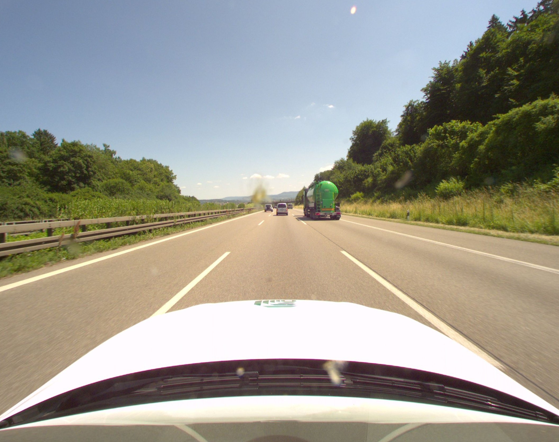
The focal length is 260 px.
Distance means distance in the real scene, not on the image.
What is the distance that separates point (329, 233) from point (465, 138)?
20989 mm

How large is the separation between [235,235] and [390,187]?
3438 centimetres

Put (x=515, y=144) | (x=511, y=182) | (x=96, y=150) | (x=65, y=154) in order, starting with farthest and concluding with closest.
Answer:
(x=96, y=150) → (x=65, y=154) → (x=515, y=144) → (x=511, y=182)

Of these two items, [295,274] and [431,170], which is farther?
[431,170]

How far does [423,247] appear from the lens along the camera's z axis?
8.87 m

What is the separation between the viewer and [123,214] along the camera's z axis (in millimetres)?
11300

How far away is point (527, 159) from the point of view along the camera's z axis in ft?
58.8

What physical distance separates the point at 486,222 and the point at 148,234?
60.2ft

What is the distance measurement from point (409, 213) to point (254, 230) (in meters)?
12.5

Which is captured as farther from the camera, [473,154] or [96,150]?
[96,150]

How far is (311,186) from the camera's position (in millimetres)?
29048

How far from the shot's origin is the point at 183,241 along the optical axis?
1122 cm

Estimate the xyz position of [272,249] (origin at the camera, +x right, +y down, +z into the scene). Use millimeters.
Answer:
(-273, 950, 8848)

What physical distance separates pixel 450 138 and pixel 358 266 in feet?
83.4

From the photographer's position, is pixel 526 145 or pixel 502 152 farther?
pixel 502 152

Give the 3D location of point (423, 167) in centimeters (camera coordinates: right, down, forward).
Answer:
(1662, -621, 3013)

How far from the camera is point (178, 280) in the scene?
5.32m

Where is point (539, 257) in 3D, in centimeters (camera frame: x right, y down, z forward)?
(678, 92, 705)

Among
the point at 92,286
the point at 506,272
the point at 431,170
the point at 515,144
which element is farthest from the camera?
the point at 431,170

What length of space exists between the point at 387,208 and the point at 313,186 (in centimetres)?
917

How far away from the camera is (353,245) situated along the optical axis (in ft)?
30.6

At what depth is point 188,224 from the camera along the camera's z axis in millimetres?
17748

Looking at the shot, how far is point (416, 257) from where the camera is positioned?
7.28m
